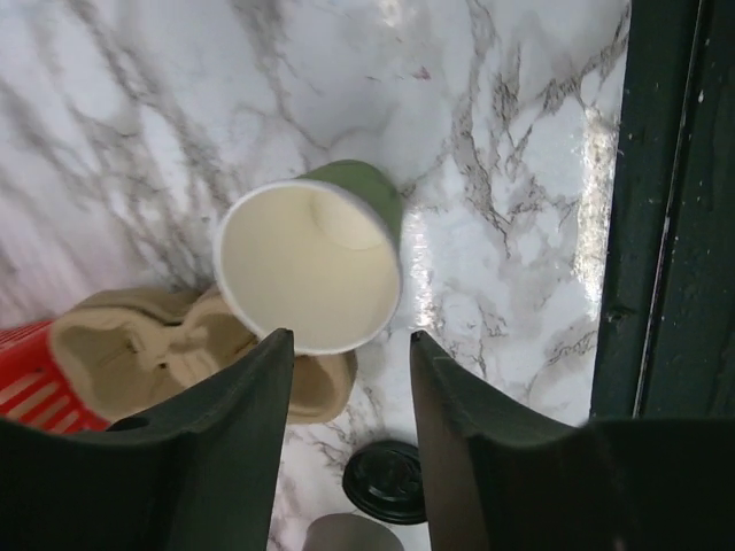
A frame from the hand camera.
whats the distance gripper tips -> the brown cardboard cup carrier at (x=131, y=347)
Around 0.281 metres, I'd say.
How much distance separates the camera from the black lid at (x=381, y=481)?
Close to 0.410 metres.
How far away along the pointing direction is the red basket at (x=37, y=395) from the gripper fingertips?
That'd be 0.062 metres.
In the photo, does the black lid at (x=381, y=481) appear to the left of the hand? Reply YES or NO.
NO
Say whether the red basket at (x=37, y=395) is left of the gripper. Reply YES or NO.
YES
